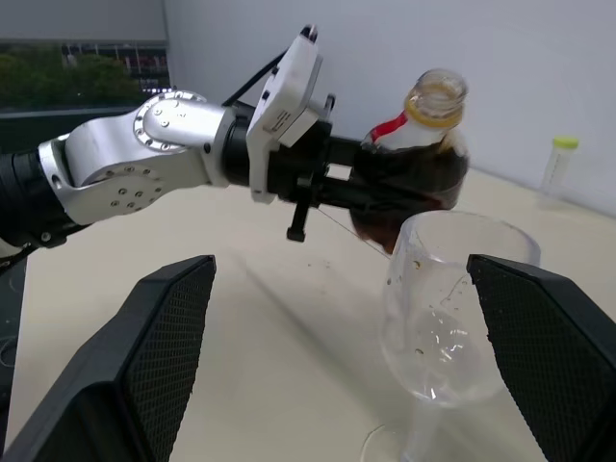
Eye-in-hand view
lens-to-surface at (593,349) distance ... 61 millimeters
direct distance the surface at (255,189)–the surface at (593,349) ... 214 millimeters
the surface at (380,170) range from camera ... 243 millimeters
